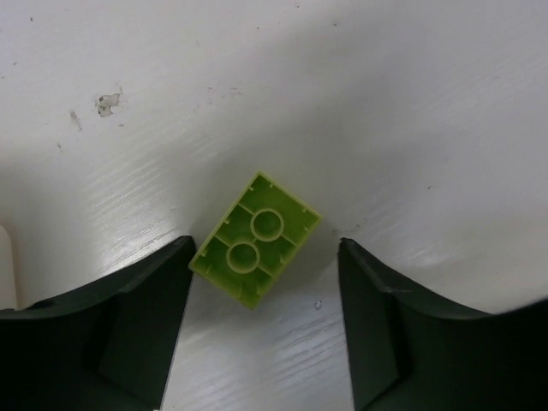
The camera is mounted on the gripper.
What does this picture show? A lime green toy brick lies upside down on a scuffed white surface between two black gripper fingers.
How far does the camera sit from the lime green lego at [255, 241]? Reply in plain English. The range from the camera to the lime green lego at [255, 241] is 13.4cm.
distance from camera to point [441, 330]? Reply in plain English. Point [441, 330] appears at a camera distance of 5.0cm.
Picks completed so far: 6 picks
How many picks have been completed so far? 6 picks
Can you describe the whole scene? A pale, worn surface with small chips and specks fills most of the view. A small green building brick lies on it with its hollow underside facing up, and two black gripper fingers reach in from the bottom corners. Part of a pale object is visible at the left edge.
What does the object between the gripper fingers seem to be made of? It seems to be made of plastic.
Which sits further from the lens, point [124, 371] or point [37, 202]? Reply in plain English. Between point [37, 202] and point [124, 371], the greater distance from the camera belongs to point [37, 202].
